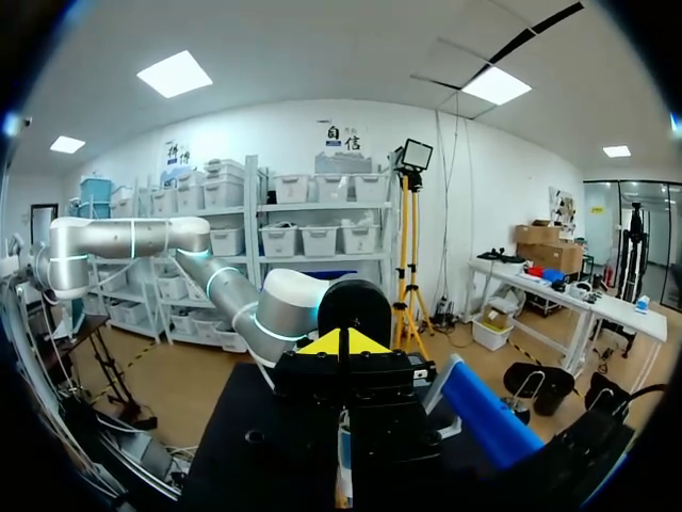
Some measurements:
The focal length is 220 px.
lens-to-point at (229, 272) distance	45cm.
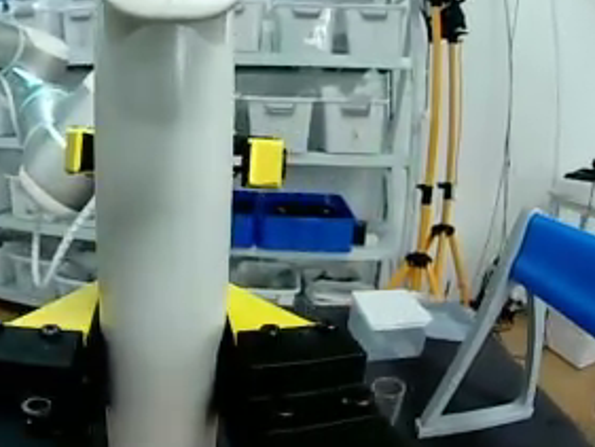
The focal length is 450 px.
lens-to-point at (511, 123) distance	252cm.
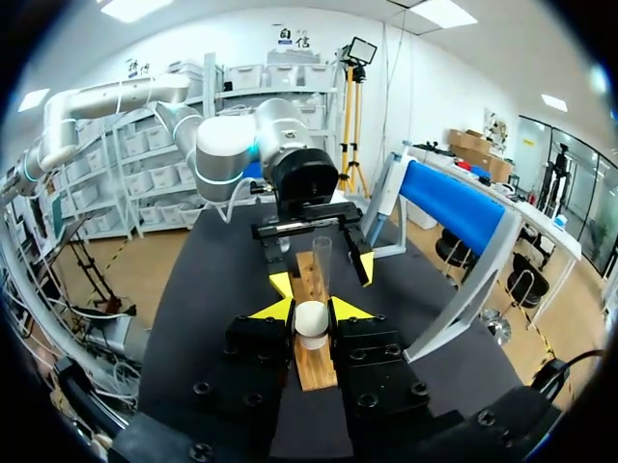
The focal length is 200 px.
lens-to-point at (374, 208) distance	44cm.
